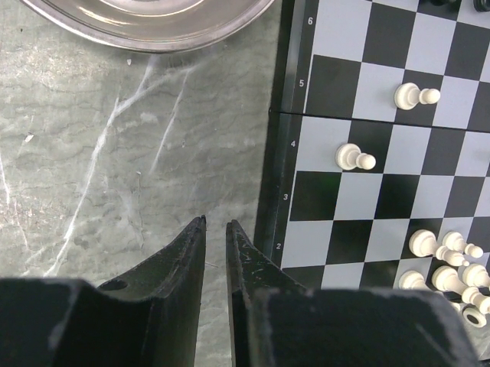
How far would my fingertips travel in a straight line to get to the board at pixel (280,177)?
Approximately 2.4 in.
